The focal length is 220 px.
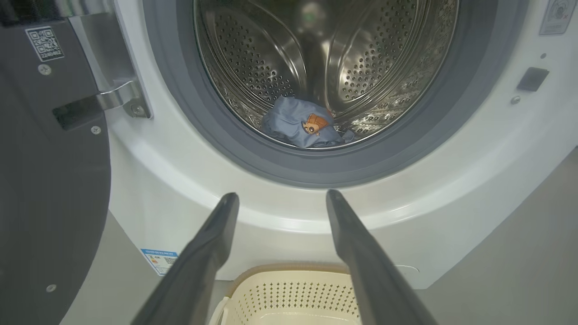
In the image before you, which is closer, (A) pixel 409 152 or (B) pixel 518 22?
(B) pixel 518 22

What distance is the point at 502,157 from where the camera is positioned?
0.238m

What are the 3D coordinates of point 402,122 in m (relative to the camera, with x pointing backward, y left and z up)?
(-0.277, -0.145, 0.046)

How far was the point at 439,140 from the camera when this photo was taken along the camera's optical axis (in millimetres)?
239

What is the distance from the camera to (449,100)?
8.78 inches

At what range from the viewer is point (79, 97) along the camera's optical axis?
0.158 meters

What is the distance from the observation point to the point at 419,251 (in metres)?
0.354

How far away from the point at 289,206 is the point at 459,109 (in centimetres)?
23.0

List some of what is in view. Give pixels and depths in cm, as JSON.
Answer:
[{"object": "washing machine door", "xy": [44, 180], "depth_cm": 14.8}, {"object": "clothes", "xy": [303, 124], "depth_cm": 32.6}]

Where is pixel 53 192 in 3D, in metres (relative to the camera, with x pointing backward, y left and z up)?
(-0.156, 0.177, -0.025)

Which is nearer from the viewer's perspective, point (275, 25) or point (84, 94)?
point (84, 94)

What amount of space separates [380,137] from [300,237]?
0.184m

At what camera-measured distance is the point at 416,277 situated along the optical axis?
1.361 ft

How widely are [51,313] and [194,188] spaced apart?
0.169 m

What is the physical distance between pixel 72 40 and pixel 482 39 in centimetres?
32.7

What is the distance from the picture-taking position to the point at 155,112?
0.731 feet

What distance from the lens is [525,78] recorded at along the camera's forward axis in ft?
0.636

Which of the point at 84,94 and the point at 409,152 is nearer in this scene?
the point at 84,94
